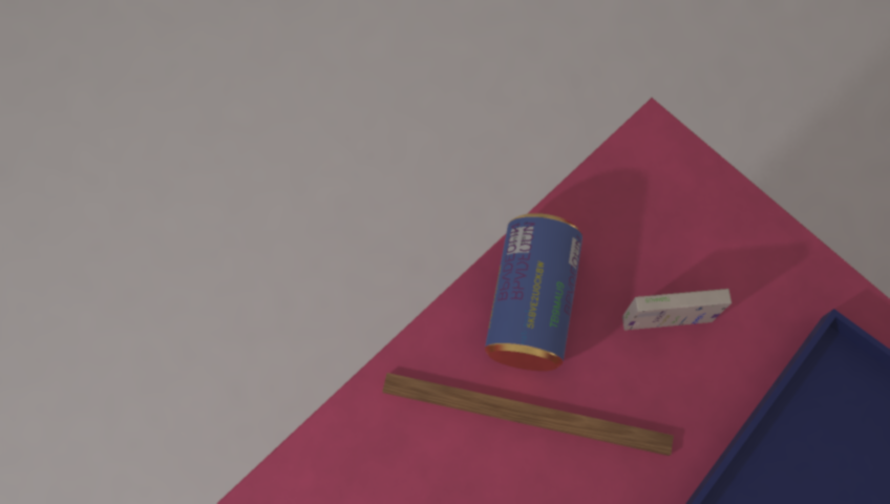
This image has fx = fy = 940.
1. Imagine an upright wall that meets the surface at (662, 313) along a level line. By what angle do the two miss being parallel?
1 degree.
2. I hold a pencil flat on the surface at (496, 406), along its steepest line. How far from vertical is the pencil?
90 degrees.
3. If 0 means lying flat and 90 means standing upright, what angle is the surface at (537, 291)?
2 degrees.
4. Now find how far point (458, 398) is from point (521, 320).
0.092 meters.
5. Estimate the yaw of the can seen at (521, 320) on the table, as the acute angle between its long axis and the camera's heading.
10 degrees.
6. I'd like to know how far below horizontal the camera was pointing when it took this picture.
70 degrees.
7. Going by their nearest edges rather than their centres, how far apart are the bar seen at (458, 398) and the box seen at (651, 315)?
0.083 meters.
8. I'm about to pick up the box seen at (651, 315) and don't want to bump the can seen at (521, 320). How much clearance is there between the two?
0.048 meters.
